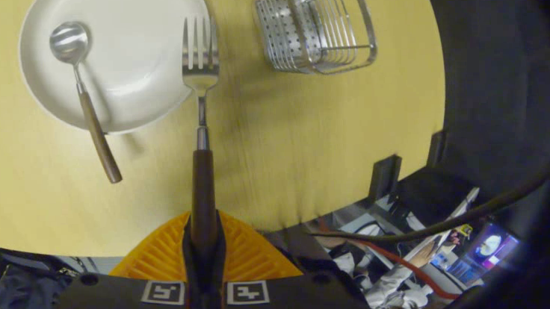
* **the point at [35, 59] z distance from camera:** 14 centimetres
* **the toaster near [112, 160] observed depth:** toaster not found
* **the pale yellow wooden table near [338, 144] camera range:** 33 centimetres
